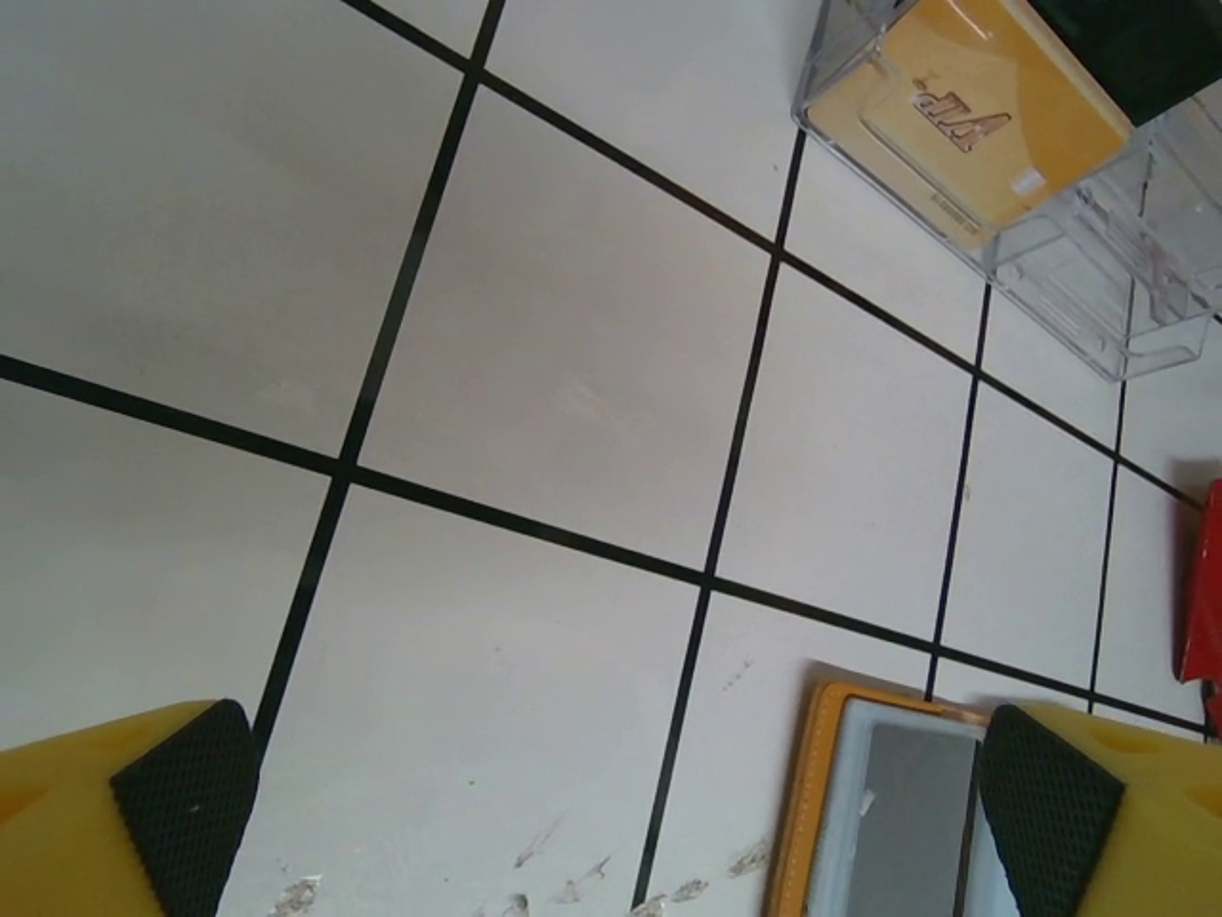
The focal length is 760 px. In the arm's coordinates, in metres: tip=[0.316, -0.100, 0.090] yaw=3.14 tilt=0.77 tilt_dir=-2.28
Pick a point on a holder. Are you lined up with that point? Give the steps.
Holder: pixel (812, 822)
Going straight down, the gripper lands at: (413, 651)
Offset right in the image ~ 0.113 m
Offset up in the image ~ -0.056 m
Image right, in the arm's axes = (cos(yaw), sin(yaw)) = (cos(3.14), sin(3.14)) = (-1.000, 0.002)
Image up, in the arm's axes = (-sin(yaw), cos(yaw)) = (-0.002, -1.000)
Move = offset right * image right + offset up * image up = 0.113 * (-1.000, 0.002) + (-0.056) * (-0.002, -1.000) = (-0.113, 0.056) m
Goal = tip + move = (0.316, -0.100) + (-0.113, 0.056) = (0.203, -0.044) m
Distance to move = sqrt((-0.113)**2 + 0.056**2) = 0.126 m
Lined up (within 0.02 m)? 0.126 >= 0.02, so no
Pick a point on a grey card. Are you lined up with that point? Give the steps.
Grey card: pixel (917, 791)
Going straight down, the gripper lands at: (413, 651)
Offset right in the image ~ 0.153 m
Offset up in the image ~ -0.053 m
Image right, in the arm's axes = (cos(yaw), sin(yaw)) = (cos(3.14), sin(3.14)) = (-1.000, 0.002)
Image up, in the arm's axes = (-sin(yaw), cos(yaw)) = (-0.002, -1.000)
Move = offset right * image right + offset up * image up = 0.153 * (-1.000, 0.002) + (-0.053) * (-0.002, -1.000) = (-0.153, 0.053) m
Goal = tip + move = (0.316, -0.100) + (-0.153, 0.053) = (0.163, -0.047) m
Distance to move = sqrt((-0.153)**2 + 0.053**2) = 0.162 m
Lined up (within 0.02 m)? 0.162 >= 0.02, so no
